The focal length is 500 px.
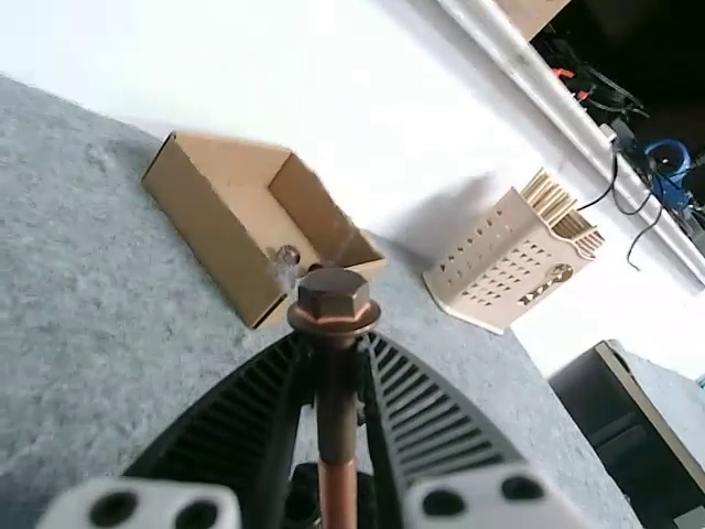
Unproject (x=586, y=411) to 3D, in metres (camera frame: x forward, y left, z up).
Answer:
(1.153, -0.539, -0.343)

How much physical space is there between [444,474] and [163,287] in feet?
0.924

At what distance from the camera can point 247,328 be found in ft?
1.150

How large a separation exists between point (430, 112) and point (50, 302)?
407 millimetres

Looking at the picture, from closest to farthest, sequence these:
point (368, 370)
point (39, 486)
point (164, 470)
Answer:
1. point (164, 470)
2. point (368, 370)
3. point (39, 486)

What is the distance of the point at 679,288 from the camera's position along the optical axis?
0.984 m

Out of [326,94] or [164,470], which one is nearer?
[164,470]

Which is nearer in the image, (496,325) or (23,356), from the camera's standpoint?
(23,356)

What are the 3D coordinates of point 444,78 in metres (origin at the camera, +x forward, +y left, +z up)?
(0.510, -0.093, 0.188)

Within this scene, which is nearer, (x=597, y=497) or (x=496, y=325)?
(x=597, y=497)

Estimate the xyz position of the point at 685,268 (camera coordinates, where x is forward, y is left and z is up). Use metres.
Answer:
(0.937, -0.625, -0.010)

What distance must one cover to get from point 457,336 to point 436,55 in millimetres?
311

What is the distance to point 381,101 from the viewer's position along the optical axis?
0.505 m

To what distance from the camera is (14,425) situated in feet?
0.681

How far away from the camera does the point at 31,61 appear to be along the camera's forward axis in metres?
0.372

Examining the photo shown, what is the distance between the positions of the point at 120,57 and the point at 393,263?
1.193 feet

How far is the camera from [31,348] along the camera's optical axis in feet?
0.774

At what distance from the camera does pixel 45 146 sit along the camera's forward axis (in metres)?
0.344

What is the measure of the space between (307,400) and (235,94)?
0.391 metres

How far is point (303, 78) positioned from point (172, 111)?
0.121 m

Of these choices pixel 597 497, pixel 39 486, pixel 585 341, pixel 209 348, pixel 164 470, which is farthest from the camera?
pixel 585 341

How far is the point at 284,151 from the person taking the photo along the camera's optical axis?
0.494m

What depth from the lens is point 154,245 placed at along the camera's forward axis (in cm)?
34.9
